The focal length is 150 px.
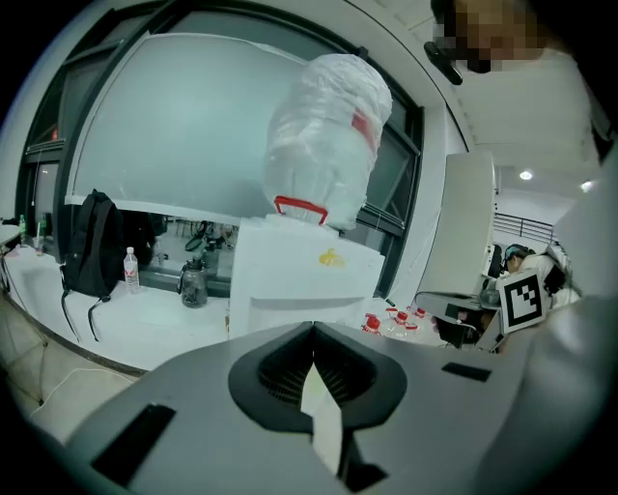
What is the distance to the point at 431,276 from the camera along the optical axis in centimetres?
98.4

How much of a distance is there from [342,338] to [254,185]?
2.712 ft

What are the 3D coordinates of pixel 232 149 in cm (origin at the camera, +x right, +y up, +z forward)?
(-41.1, 52.0, 62.9)

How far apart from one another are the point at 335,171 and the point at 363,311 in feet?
1.025

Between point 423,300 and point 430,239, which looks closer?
point 423,300

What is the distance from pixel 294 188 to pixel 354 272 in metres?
0.190

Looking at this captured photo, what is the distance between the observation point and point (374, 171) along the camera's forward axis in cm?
110.8

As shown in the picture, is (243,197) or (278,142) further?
(243,197)

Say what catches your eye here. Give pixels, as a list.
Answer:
- big water bottle [324, 135]
- small water bottle [130, 270]
- black backpack [93, 253]
- desk [146, 316]

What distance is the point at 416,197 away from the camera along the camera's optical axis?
1154mm

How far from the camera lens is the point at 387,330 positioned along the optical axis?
659 millimetres

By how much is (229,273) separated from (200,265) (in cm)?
34.8

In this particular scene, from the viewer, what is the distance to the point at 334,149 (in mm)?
219

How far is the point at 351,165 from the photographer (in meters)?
0.239

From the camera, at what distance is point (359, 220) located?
1.023m

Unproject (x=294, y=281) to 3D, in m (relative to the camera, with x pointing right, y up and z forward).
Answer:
(-0.023, -0.051, 0.214)

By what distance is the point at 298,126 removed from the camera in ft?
0.711

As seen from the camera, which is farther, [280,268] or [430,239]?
[430,239]
